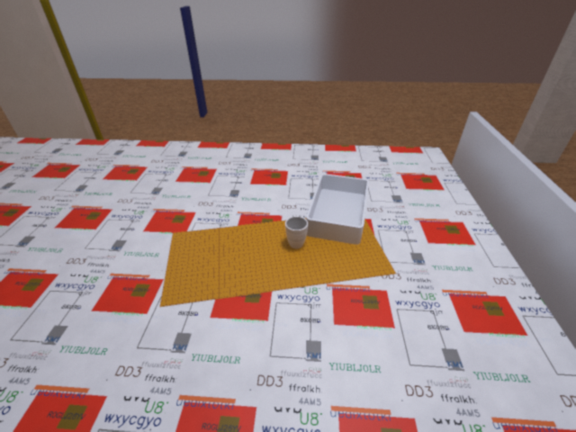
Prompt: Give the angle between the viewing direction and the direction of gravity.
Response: 52°

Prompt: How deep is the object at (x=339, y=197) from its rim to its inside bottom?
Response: 4.4 cm

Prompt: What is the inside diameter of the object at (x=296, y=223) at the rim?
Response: 4.2 cm

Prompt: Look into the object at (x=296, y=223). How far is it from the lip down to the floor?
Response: 5.4 cm

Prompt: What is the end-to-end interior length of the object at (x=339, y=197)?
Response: 18.5 cm

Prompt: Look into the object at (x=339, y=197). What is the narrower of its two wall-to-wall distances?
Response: 11.3 cm

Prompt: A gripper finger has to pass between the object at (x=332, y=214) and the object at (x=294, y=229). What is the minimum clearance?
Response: 1.3 cm

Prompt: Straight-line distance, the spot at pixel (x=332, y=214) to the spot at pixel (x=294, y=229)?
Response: 12.2 cm

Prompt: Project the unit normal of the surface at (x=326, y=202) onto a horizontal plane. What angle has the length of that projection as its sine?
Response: 0°

